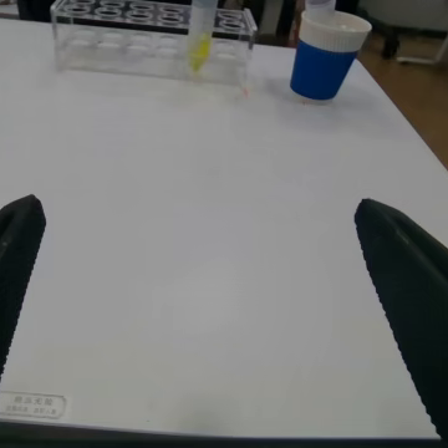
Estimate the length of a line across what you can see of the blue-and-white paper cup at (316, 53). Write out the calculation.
Physical size ≈ 6.2 cm
Opposite edges: (297, 50), (352, 59)
Size in the image = √((352 − 297)² + (59 − 50)²) = 56 px
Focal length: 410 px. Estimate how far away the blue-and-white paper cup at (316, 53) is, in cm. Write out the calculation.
Depth = focal length × physical size ÷ size in the image = 410 × 6.2 ÷ 56 = 45.4 cm
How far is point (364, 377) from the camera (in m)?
0.238
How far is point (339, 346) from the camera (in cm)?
25.1
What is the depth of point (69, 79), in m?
0.491
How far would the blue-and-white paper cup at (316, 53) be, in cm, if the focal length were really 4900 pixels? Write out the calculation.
Depth = focal length × physical size ÷ size in the image = 4900 × 6.2 ÷ 56 = 542.5 cm
